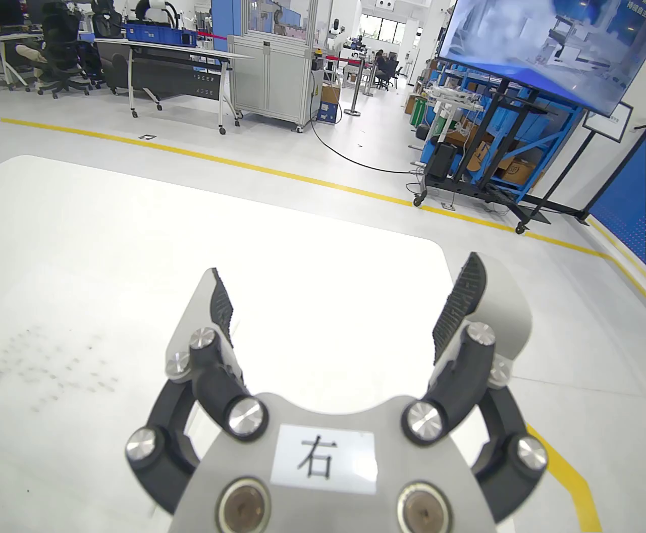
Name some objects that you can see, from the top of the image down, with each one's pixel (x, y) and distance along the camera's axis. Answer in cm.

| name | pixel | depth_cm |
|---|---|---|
| blue plastic crate | [146, 33] | 226.8 |
| cardboard box | [329, 94] | 371.2 |
| blue box | [327, 112] | 391.4 |
| green bin | [417, 114] | 478.5 |
| cardboard box | [455, 138] | 274.9 |
| blue metal shelf | [548, 144] | 246.6 |
| cardboard box | [475, 164] | 272.6 |
| cardboard box | [518, 172] | 254.8 |
| black monitor stand | [484, 189] | 236.5 |
| black sign stand | [521, 227] | 218.5 |

